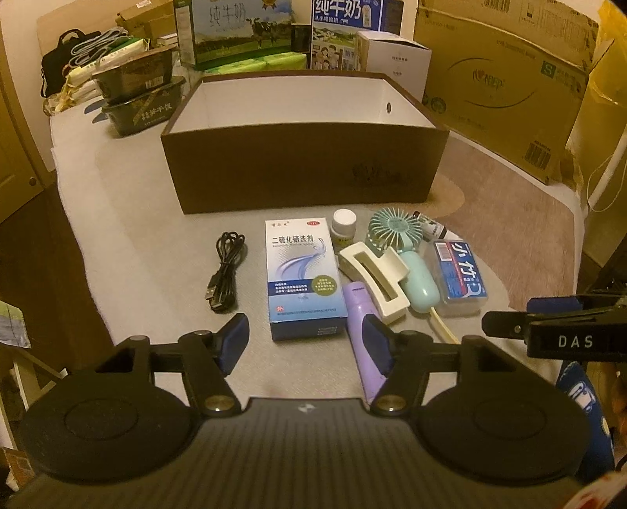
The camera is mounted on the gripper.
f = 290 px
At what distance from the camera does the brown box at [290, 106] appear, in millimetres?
495 mm

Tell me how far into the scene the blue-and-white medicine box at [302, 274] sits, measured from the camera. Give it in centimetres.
25.6 cm

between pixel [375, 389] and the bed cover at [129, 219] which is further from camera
the bed cover at [129, 219]

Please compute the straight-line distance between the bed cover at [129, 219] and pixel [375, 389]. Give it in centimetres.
36.8 cm

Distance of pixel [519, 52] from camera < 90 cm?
yes

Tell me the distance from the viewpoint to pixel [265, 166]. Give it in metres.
0.321 m

